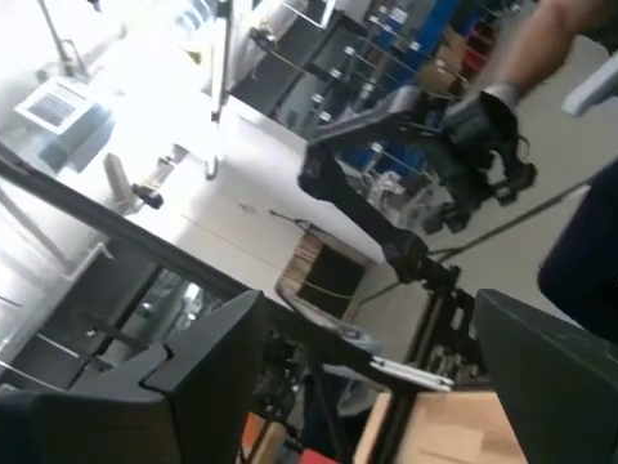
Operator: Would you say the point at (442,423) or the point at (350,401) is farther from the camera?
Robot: The point at (350,401)
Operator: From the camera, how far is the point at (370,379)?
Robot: 0.77 m
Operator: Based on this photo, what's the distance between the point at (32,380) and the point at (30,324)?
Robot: 0.57 m
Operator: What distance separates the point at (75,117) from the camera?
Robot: 3.00 m
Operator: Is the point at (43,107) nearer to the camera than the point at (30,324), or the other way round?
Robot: The point at (43,107)
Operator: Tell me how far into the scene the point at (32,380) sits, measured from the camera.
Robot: 4.18 m
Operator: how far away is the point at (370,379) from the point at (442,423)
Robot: 0.16 m
